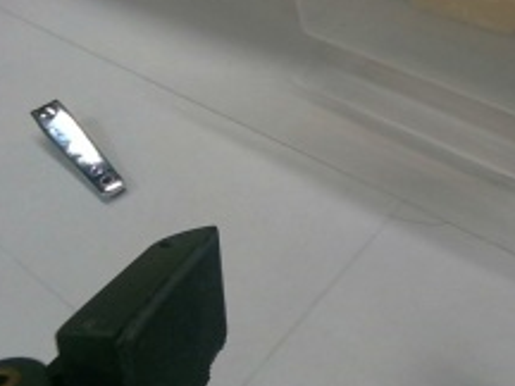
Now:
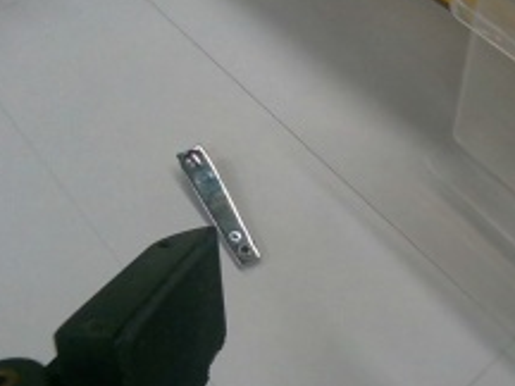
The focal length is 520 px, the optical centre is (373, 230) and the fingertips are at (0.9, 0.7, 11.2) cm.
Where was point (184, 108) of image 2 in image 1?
[48, 86]
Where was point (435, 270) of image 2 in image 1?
[313, 162]
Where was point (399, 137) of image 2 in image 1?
[265, 66]
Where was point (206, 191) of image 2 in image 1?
[63, 139]
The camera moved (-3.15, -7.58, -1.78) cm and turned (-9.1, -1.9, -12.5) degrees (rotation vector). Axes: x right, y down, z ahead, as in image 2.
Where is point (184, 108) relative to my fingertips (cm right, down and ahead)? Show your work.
In image 1: (48, 86)
Lens distortion: small
With the camera's turn undone = (48, 86) rotated by (9.1, 1.9, 12.5) degrees = (99, -74)
Disparity in y = -74 − 108 = -182 px
Pixels from centre = -74 − 230 = -304 px
Depth = (focal length × move down − pixels from centre × move ahead) / disparity = (520 × (-7.58) − (-304) × (-1.78)) / (-182) = (-3941.6 − 541.12) / (-182) = -4482.72 / (-182) = 24.6 cm
Right of the camera = (x − centre x) × depth / focal length = (184 − 373) × 24.6 / 520 = -8.9 cm
Down from the camera = (y − centre y) × depth / focal length = (108 − 230) × 24.6 / 520 = -5.8 cm
Offset = (right, down, depth) − fingertips = (-8.9, -5.8, 24.6) − (0.9, 0.7, 11.2) = (-9.8, -6.5, 13.4) cm
Would the fingertips close on that exact spot? no
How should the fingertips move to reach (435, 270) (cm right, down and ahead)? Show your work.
In image 1: (313, 162)
Lens distortion: small
With the camera's turn undone = (313, 162) rotated by (9.1, 1.9, 12.5) degrees = (354, 66)
Disparity in y = 66 − 270 = -204 px
Pixels from centre = 66 − 230 = -164 px
Depth = (focal length × move down − pixels from centre × move ahead) / disparity = (520 × (-7.58) − (-164) × (-1.78)) / (-204) = (-3941.6 − 291.92) / (-204) = -4233.52 / (-204) = 20.8 cm
Right of the camera = (x − centre x) × depth / focal length = (435 − 373) × 20.8 / 520 = 2.5 cm
Down from the camera = (y − centre y) × depth / focal length = (270 − 230) × 20.8 / 520 = 1.6 cm
Offset = (right, down, depth) − fingertips = (2.5, 1.6, 20.8) − (0.9, 0.7, 11.2) = (1.6, 0.9, 9.6) cm
Would the fingertips close on that exact spot? no
